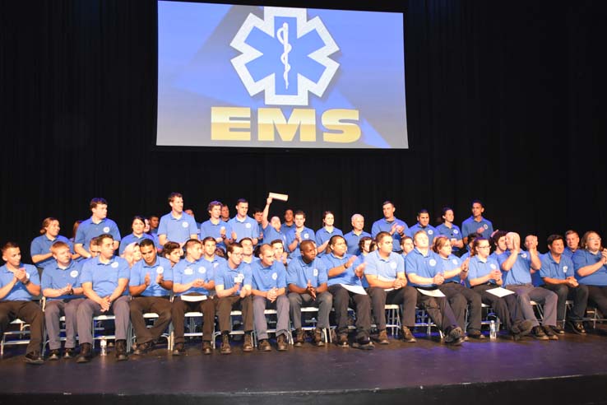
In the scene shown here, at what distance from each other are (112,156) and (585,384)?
6.63 metres

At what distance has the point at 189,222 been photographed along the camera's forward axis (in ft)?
22.5

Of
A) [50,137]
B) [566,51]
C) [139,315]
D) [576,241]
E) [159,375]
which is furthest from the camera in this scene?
[566,51]

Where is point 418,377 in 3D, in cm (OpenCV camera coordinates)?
(84, 127, 417)

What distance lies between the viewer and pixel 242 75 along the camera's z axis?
8422 millimetres

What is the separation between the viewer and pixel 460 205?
9.27m

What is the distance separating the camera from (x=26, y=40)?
26.6 ft

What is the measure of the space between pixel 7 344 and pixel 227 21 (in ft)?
17.6

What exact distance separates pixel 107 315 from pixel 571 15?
861 cm

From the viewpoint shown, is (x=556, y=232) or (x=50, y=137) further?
(x=556, y=232)

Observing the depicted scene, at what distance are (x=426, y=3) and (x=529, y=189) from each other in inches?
138

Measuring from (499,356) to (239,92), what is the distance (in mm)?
5256

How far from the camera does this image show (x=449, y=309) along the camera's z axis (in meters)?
5.61

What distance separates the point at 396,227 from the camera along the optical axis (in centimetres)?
741

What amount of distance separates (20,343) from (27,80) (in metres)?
4.26

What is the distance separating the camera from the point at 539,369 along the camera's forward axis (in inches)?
171

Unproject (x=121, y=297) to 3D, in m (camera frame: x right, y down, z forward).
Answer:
(-1.68, 0.87, 5.27)

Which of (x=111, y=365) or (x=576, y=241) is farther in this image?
(x=576, y=241)

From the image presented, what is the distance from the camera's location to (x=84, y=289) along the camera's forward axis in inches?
207

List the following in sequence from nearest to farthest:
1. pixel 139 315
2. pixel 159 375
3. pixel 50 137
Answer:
pixel 159 375, pixel 139 315, pixel 50 137

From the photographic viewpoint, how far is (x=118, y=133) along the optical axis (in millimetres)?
8312

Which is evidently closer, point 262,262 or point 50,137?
point 262,262

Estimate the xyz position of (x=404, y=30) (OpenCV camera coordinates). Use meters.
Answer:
(1.59, -2.71, 9.05)
